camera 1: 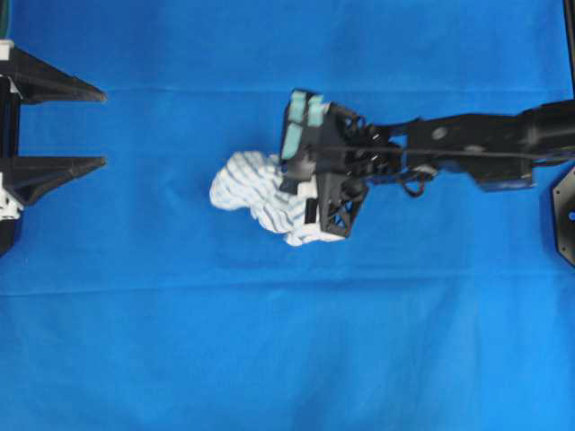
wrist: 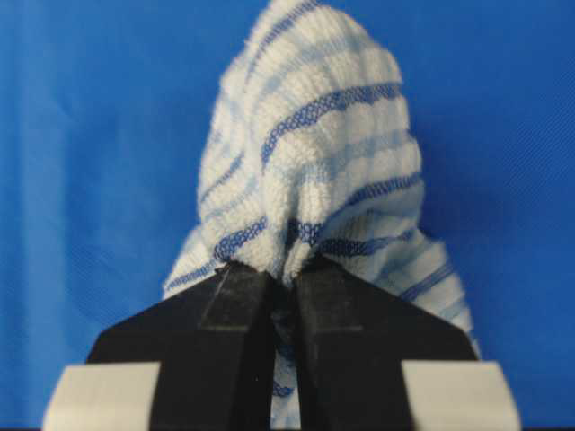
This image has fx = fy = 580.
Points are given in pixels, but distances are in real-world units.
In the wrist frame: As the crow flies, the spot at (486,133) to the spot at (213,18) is fourteen centimetres.
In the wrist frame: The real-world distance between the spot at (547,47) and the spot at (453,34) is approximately four centimetres.
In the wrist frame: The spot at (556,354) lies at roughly twenty-six centimetres from the camera.
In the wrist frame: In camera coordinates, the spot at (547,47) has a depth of twenty-eight centimetres.
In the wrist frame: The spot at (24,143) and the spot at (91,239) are six centimetres apart.
